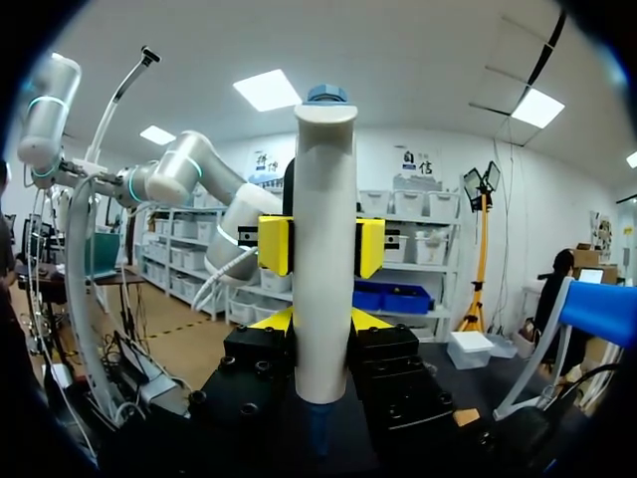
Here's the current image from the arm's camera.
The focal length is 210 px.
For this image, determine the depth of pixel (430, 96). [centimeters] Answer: Estimated at 162.1 centimeters.
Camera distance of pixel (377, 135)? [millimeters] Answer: 2377 millimeters from the camera.
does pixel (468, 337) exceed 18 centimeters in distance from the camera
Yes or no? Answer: Yes
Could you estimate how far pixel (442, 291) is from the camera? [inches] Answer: The depth is 77.3 inches.
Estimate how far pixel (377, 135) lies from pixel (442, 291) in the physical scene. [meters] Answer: Looks like 1.992 meters.
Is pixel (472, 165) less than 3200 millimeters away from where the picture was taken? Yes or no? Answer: Yes
